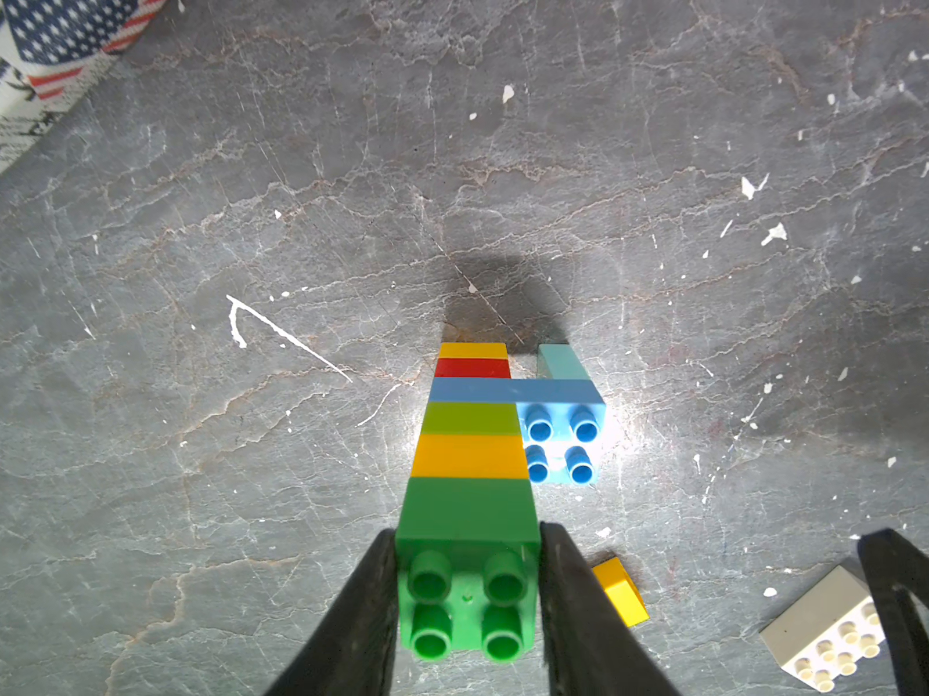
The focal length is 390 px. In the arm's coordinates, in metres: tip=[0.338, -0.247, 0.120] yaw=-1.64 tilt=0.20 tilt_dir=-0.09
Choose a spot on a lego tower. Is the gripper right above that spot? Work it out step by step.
Lego tower: at (471, 451)
Where the gripper would land: (470, 552)
Gap right in the image ≈ 0.000 m
Gap up in the image ≈ 0.017 m
Image right, in the arm's axes = (cos(yaw), sin(yaw)) = (cos(-1.64), sin(-1.64)) = (-0.069, -0.998)
Image up, in the arm's axes = (-sin(yaw), cos(yaw)) = (0.998, -0.069)
Move = gap right * image right + gap up * image up = 0.000 * (-0.069, -0.998) + 0.017 * (0.998, -0.069) = (0.017, -0.001) m
Target = tip + move = (0.338, -0.247) + (0.017, -0.001) = (0.355, -0.248) m
Length of the move = sqrt(0.017^2 + (-0.001)^2) = 0.017 m
Lined up (within 0.02 m)? 0.017 < 0.02, so yes
